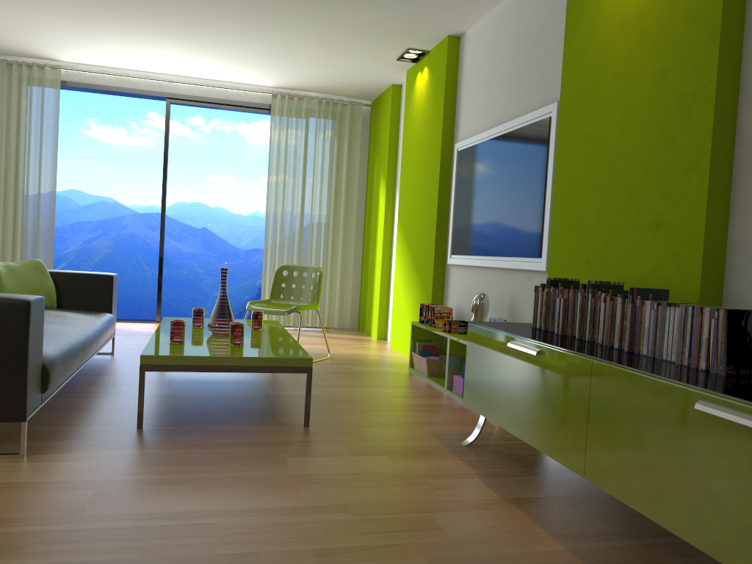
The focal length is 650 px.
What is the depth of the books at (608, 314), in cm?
260.6
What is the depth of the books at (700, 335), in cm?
209.3
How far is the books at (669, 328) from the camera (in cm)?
225.0
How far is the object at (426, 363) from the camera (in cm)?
489.4
